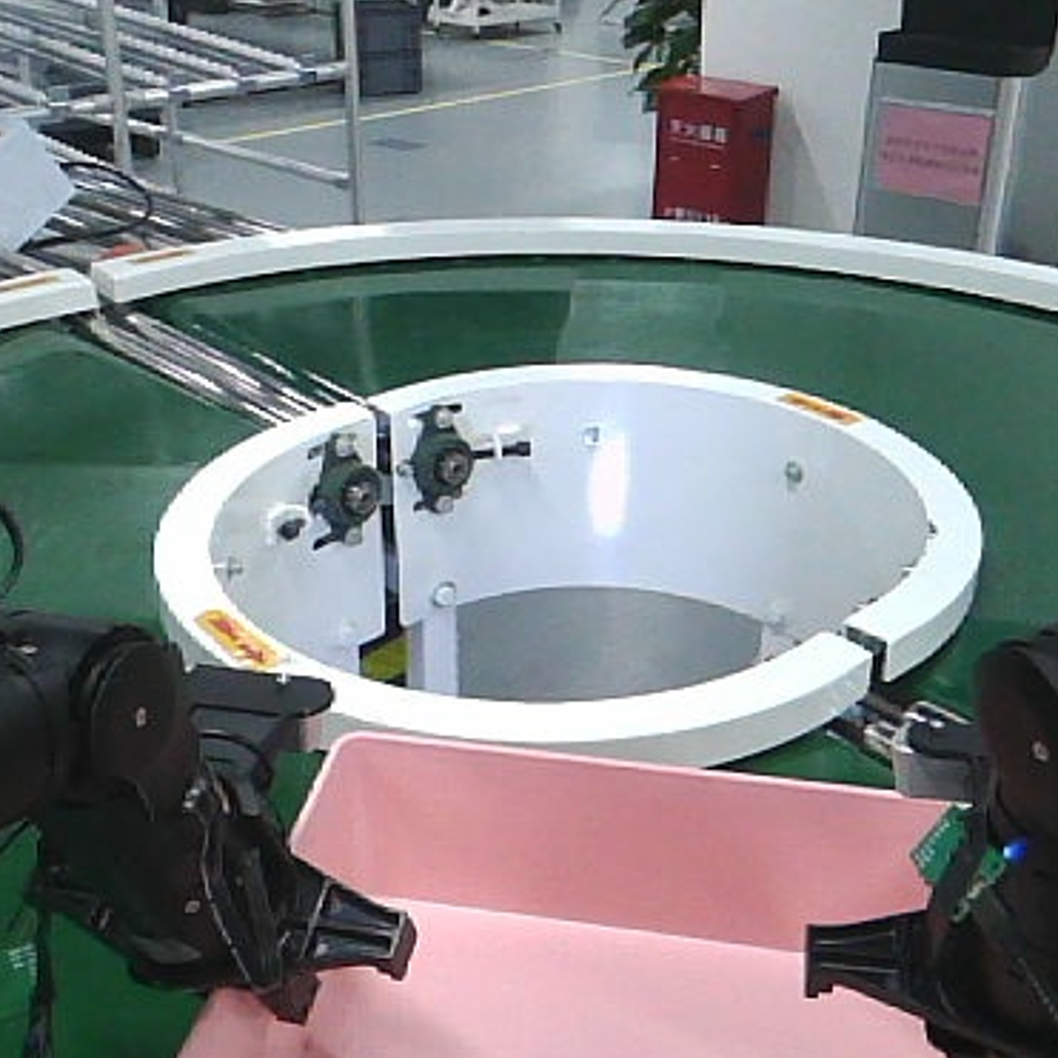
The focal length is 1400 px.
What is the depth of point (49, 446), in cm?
132.1
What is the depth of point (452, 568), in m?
1.39
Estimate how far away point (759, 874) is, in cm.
70.1
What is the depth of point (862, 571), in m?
1.23
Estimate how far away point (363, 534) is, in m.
1.29
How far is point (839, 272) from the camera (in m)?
1.74
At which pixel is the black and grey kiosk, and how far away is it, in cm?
(956, 132), 332.0 cm
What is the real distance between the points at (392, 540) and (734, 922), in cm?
69.9
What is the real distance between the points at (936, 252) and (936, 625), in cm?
90.8
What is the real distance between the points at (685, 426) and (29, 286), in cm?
77.7
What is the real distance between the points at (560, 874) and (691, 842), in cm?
7.3
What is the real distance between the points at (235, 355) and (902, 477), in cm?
75.5
